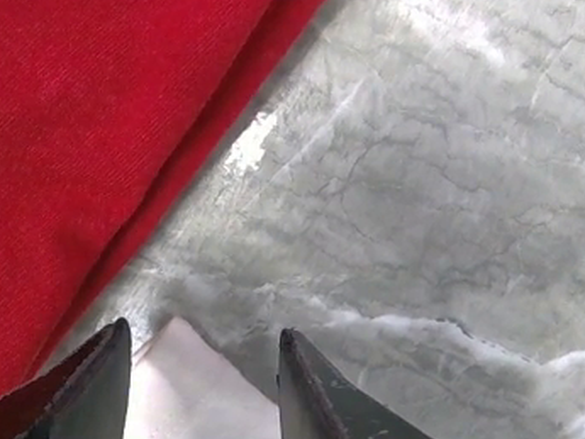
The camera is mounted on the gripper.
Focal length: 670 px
Which is more close to camera, point (117, 295) or point (44, 419)?
A: point (44, 419)
B: point (117, 295)
A
i need the depth for point (206, 150)
A: 9 cm
B: 14 cm
C: 23 cm
B
What is the distance between the camera and point (324, 205)?
A: 16 cm
B: 29 cm
A
Range to point (465, 182)?
A: 24 cm
B: 16 cm
C: 11 cm
B
Estimate depth: point (458, 411).
A: 16 cm
B: 8 cm
A
